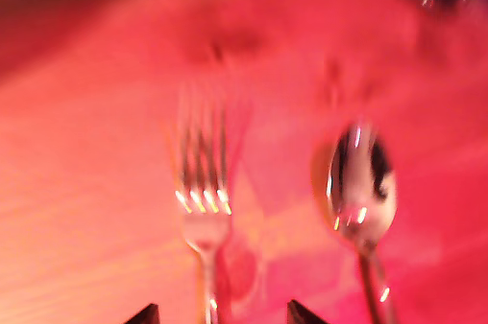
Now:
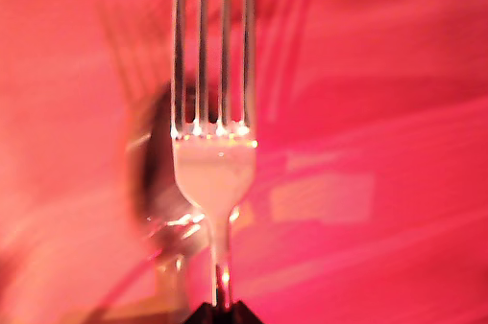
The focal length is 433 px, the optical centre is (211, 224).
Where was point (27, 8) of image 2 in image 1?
[244, 106]
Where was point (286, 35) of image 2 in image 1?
[404, 100]
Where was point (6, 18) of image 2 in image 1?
[233, 114]
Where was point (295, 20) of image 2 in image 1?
[407, 90]
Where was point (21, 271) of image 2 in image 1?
[261, 263]
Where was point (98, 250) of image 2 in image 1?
[306, 247]
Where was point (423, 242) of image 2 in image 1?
out of view
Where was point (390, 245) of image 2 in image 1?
out of view
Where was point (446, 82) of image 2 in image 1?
out of view
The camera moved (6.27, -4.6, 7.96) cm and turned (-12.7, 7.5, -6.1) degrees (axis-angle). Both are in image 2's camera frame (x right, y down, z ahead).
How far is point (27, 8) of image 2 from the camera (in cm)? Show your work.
Match in image 1: (244, 106)
Lens distortion: small
Without the rotation = (244, 106) rotated by (12.7, -7.5, 6.1) degrees = (206, -3)
Parallax in x = 206 - 27 = 179 px
Pixels from centre = 206 - 211 = -5 px
Depth = (focal length * move right - pixels from centre * move ahead) / parallax = (433 * 6.27 - (-5) * 7.96) / 179 = (2714.91 - (-39.8)) / 179 = 2754.71 / 179 = 15.4 cm
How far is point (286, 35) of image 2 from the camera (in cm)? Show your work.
Match in image 1: (404, 100)
Lens distortion: small
Without the rotation = (404, 100) rotated by (12.7, -7.5, 6.1) degrees = (370, 17)
Parallax in x = 370 - 286 = 84 px
Pixels from centre = 370 - 211 = 159 px
Depth = (focal length * move right - pixels from centre * move ahead) / parallax = (433 * 6.27 - 159 * 7.96) / 84 = (2714.91 - 1265.64) / 84 = 1449.27 / 84 = 17.3 cm
